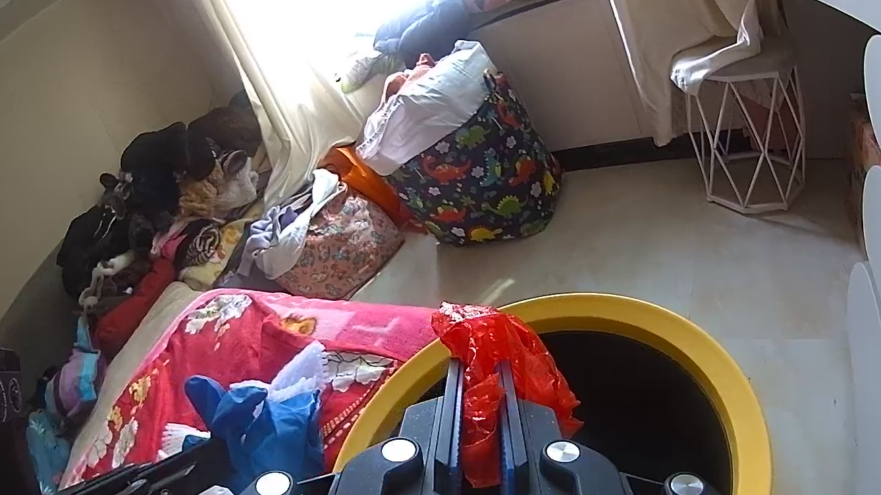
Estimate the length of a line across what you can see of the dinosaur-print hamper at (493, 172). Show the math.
Actual size ~ 49.3 cm
Edge pixels: (433, 234), (534, 131)
Size in the image = sqrt((534 - 433)**2 + (234 - 131)**2) = 144 px
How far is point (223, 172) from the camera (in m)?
1.532
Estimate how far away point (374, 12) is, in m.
1.642
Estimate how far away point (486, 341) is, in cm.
12.2
